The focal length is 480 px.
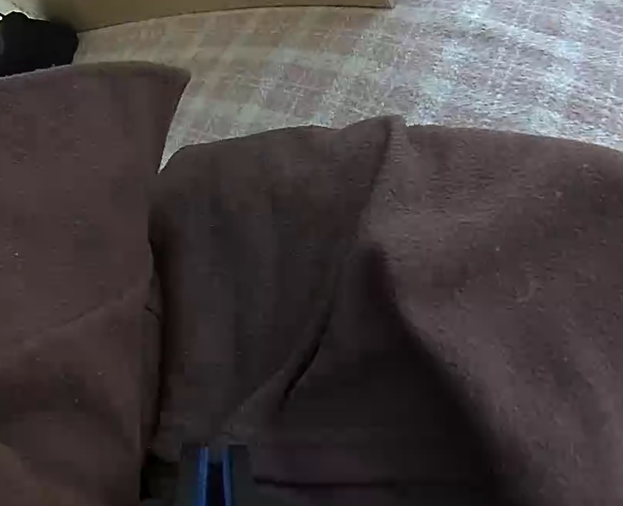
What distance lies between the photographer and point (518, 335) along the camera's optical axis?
0.404 feet

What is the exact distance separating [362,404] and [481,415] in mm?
40

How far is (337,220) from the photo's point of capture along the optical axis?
0.552 ft

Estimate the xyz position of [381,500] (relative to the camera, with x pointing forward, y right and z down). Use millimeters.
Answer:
(128, 24, 73)

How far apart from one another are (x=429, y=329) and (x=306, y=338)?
1.76 inches

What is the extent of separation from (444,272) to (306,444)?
0.07 metres

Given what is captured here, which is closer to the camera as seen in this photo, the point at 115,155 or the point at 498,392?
the point at 498,392

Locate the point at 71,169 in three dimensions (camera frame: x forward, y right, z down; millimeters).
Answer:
(143, -78, -31)

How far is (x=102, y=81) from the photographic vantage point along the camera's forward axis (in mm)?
156

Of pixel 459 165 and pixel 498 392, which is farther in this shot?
pixel 459 165

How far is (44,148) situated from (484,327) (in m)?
0.14

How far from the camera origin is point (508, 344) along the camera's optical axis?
122mm

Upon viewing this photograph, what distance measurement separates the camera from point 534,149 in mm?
154

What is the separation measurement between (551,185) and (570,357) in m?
0.06

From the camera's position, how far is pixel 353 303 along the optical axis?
14.6 cm

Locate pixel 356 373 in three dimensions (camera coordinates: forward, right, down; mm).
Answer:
(141, 14, 36)

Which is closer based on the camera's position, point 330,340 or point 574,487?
point 574,487

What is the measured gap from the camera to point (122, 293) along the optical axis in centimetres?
15.6

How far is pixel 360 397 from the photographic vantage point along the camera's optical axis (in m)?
0.14

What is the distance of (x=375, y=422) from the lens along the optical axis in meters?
0.14
